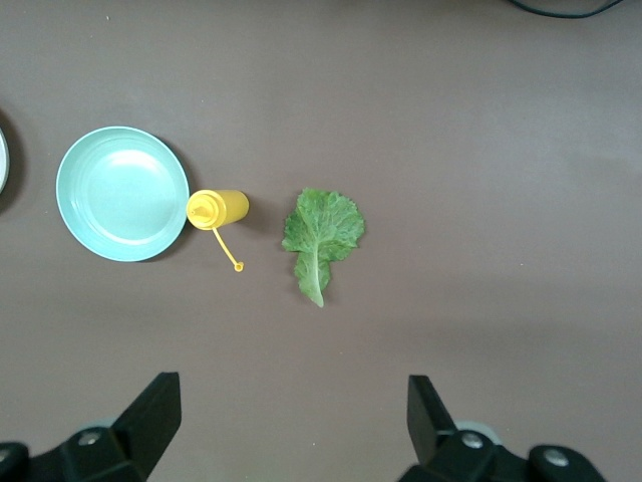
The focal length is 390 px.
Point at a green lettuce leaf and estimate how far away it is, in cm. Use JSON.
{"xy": [321, 229], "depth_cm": 57.9}
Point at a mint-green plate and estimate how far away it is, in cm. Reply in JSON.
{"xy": [122, 193], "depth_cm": 58.7}
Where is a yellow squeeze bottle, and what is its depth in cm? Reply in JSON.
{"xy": [220, 209], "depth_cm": 45.2}
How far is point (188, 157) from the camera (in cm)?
58.4
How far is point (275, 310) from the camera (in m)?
0.62
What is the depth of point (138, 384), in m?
0.64
